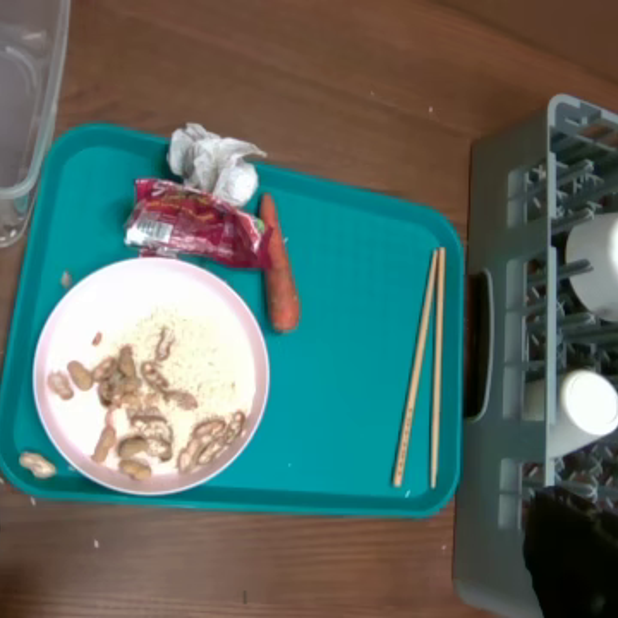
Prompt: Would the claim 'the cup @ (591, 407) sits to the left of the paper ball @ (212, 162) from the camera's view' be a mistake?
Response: yes

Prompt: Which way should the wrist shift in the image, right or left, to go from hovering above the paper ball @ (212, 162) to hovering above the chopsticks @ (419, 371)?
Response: right

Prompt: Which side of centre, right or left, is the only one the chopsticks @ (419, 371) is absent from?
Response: left

